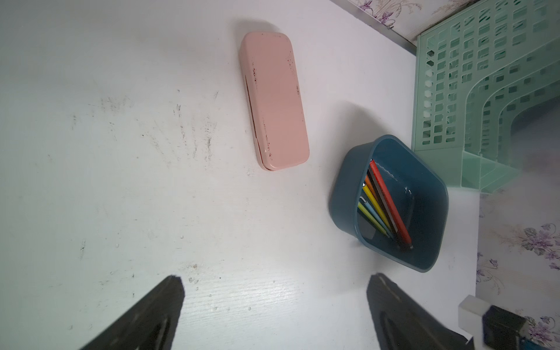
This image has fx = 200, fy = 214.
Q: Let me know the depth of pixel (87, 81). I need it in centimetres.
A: approximately 19.2 cm
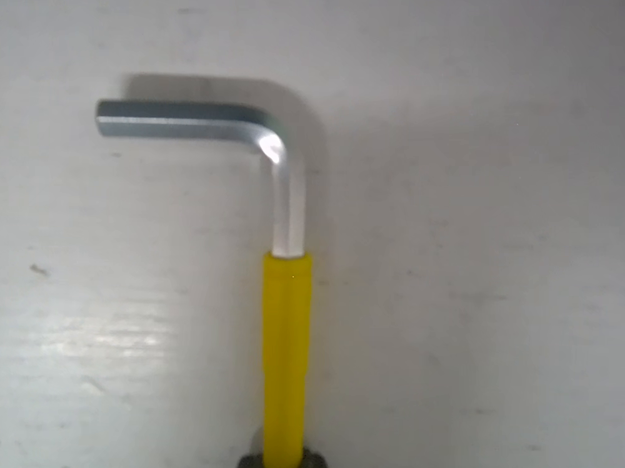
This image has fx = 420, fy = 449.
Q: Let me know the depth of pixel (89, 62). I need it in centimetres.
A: approximately 7.2 cm
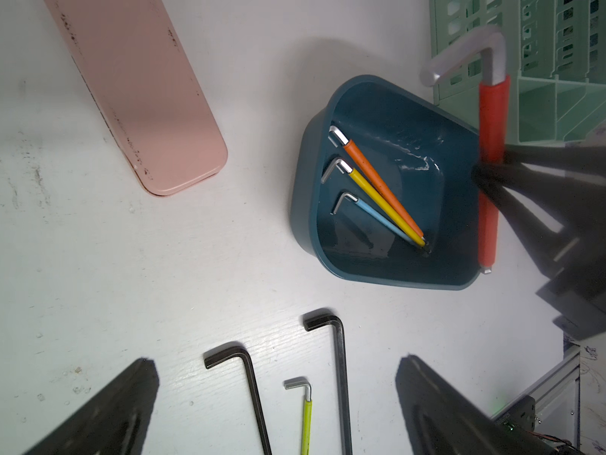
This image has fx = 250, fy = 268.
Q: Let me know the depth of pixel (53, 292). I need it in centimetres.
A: approximately 17.3 cm
